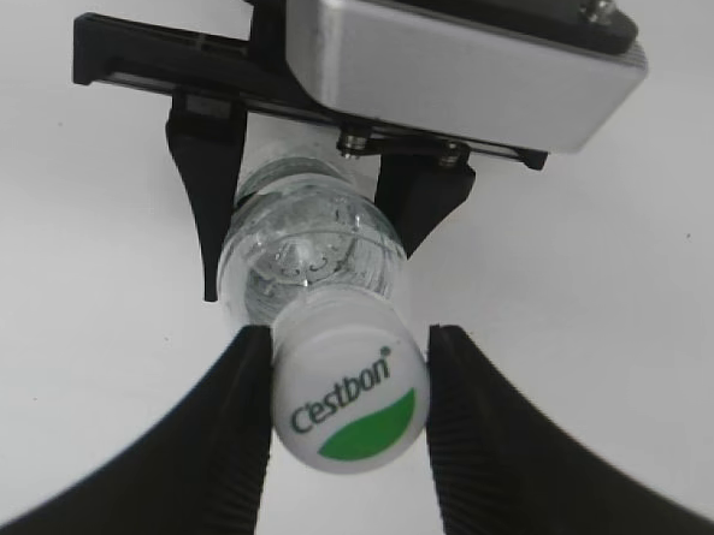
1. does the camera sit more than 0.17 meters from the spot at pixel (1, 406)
Yep
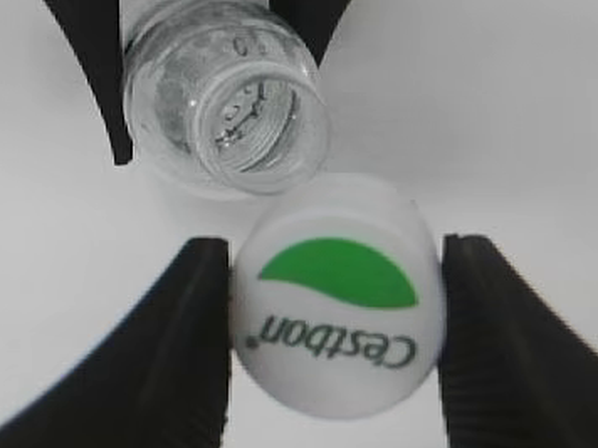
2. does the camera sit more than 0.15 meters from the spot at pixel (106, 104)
Yep
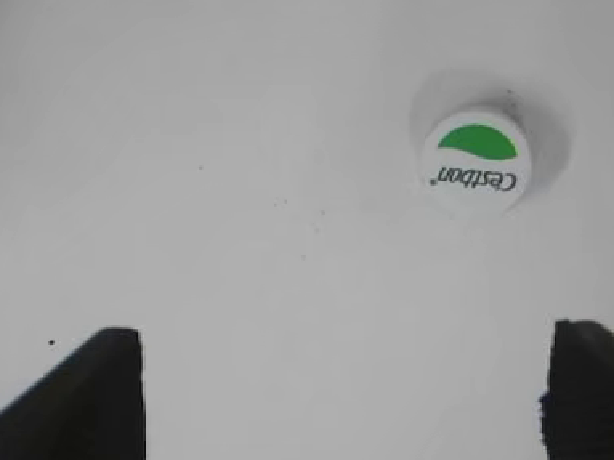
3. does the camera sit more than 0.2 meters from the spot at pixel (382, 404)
Yep
